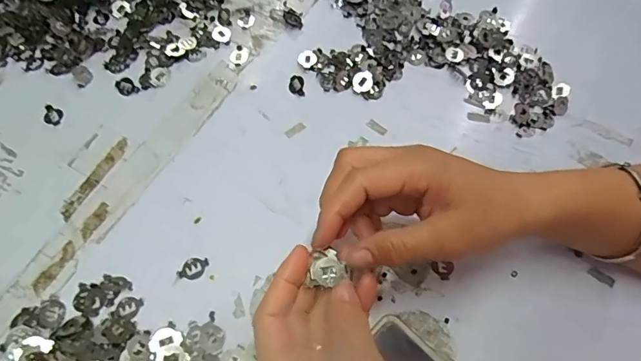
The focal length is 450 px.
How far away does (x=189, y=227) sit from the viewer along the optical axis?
34.6 cm

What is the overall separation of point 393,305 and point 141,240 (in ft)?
0.637

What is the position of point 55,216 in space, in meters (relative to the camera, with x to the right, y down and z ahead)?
(-0.207, 0.028, 0.352)

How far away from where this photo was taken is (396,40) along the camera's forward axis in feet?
1.430

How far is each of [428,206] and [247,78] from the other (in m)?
0.229

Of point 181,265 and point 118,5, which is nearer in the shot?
point 181,265

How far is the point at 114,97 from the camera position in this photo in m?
0.404

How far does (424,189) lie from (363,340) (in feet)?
0.298

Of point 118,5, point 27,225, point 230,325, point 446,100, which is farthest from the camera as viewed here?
point 118,5

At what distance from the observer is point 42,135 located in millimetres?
387

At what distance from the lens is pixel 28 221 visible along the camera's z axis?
13.79 inches

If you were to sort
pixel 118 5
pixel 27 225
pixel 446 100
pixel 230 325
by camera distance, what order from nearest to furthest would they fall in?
pixel 230 325
pixel 27 225
pixel 446 100
pixel 118 5

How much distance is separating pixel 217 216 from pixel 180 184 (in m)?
0.043

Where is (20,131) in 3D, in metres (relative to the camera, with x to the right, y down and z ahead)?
(-0.259, -0.042, 0.389)

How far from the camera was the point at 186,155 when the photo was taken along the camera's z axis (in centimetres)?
37.8

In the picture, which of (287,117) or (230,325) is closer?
(230,325)

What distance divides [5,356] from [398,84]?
0.364 metres

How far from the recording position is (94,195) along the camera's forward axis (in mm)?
360

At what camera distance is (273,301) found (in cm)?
25.0

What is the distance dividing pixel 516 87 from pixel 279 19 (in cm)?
23.6

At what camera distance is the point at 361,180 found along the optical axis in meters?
0.259

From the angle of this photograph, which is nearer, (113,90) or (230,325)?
(230,325)

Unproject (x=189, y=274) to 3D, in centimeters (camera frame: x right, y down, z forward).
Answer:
(-9.6, 6.9, 32.9)
